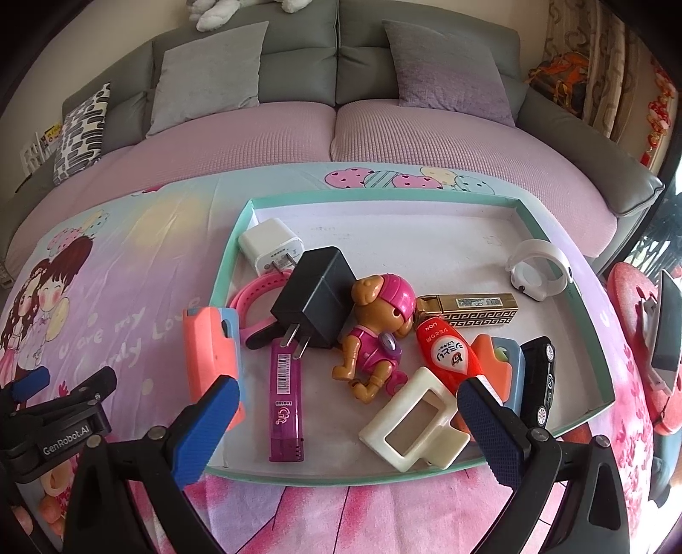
**Which would the camera see as farther away: the pink cover located at (327, 135) or the brown-and-pink toy dog located at (375, 333)?**
Probably the pink cover.

**At what distance from the camera does the teal-rimmed shallow tray located at (469, 241) appear?**
It's roughly 230 mm from the lens.

**How far does the salmon case located at (212, 358) lie from the point of view of this shot?**
It's about 122 mm away.

**Roughly how far is the salmon case located at (212, 358) from the red tube located at (448, 356) in the actual scene?**
128 mm

**Is the cream clip located at (415, 429) less than 58 mm away from where the picture was taken?**
no

**Measure how far the white charger located at (270, 247) and the teal-rimmed shallow tray located at (469, 241) are from each other.**
Just about 182 mm.

**If I'm looking through this camera, how far away is the purple lighter located at (284, 398)?**
Approximately 147 mm.

